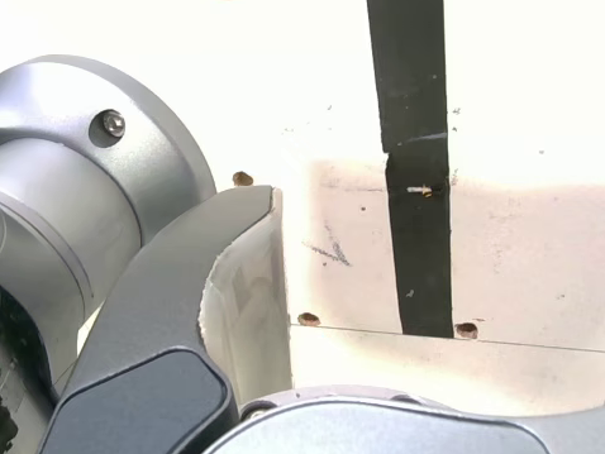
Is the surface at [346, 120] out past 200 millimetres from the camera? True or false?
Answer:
False.
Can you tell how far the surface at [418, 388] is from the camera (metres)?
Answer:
Somewhere near 0.223 metres.
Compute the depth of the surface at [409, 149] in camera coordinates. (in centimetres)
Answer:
Roughly 15.9 centimetres.
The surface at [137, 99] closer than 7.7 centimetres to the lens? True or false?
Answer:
False.
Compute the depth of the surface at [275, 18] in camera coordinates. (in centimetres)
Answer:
That's 14.7 centimetres.
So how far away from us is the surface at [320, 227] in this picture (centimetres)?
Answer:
I'd say 18.6 centimetres.
